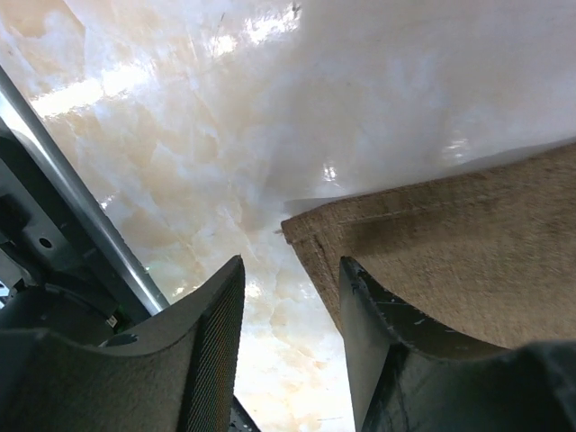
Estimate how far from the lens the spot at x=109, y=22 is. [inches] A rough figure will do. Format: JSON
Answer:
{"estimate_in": 5}
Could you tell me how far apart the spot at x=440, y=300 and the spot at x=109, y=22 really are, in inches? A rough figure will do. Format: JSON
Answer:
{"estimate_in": 6}
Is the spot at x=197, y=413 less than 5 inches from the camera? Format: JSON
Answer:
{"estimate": true}
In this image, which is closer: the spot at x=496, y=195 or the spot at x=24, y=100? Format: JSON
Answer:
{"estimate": "spot at x=496, y=195"}
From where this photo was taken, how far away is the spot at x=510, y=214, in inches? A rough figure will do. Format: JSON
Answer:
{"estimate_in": 5}
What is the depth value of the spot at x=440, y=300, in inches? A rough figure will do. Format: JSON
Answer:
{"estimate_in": 6}
